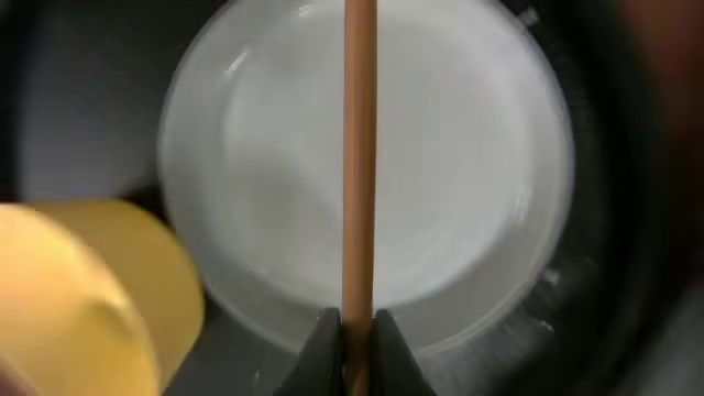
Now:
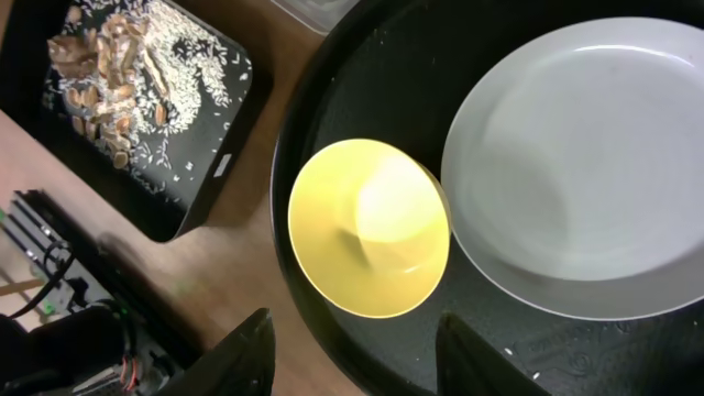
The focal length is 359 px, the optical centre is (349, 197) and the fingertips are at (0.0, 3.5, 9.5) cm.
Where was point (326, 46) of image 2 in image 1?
out of view
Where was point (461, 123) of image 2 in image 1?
[180, 137]
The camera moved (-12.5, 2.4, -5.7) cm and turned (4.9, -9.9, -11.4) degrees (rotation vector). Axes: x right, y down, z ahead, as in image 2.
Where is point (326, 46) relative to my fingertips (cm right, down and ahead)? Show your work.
Match in image 1: out of view, so can't triangulate
Depth ~ 27.1 cm
Right of the camera = (x - centre x) * depth / focal length = (326 - 349) * 27.1 / 359 = -1.7 cm
Down from the camera = (y - centre y) * depth / focal length = (46 - 197) * 27.1 / 359 = -11.4 cm
Offset = (right, down, depth) - fingertips = (-1.7, -11.4, 27.1) - (0.0, 3.5, 9.5) = (-1.7, -14.9, 17.6) cm
Is that point where the fingertips would close? no
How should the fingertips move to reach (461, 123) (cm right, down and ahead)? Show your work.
Match in image 1: (180, 137)
Lens distortion: small
With the camera's turn undone = (180, 137) rotated by (-4.9, 9.9, 11.4) degrees = (263, 147)
Disparity in x = 263 - 461 = -198 px
Pixels from centre = 263 - 349 = -86 px
Depth = (focal length * move right - pixels from centre * move ahead) / disparity = (359 * (-12.5) - (-86) * (-5.7)) / (-198) = (-4487.5 - 490.2) / (-198) = -4977.7 / (-198) = 25.1 cm
Right of the camera = (x - centre x) * depth / focal length = (461 - 349) * 25.1 / 359 = 7.8 cm
Down from the camera = (y - centre y) * depth / focal length = (123 - 197) * 25.1 / 359 = -5.2 cm
Offset = (right, down, depth) - fingertips = (7.8, -5.2, 25.1) - (0.0, 3.5, 9.5) = (7.8, -8.7, 15.6) cm
Is that point where the fingertips would close? no
